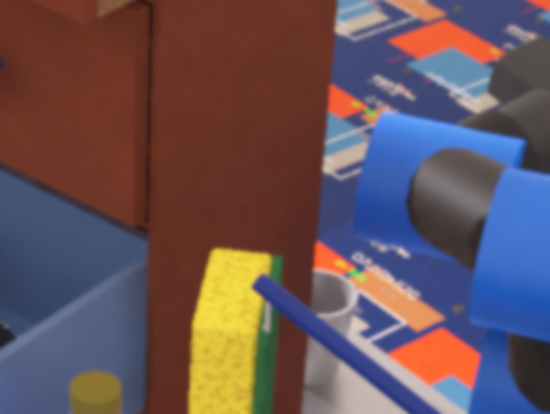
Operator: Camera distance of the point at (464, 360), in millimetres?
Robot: 2726 mm
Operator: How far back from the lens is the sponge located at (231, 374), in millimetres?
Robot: 914 mm
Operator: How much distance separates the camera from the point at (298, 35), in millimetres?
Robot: 1170 mm
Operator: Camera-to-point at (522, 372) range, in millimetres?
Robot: 1185 mm
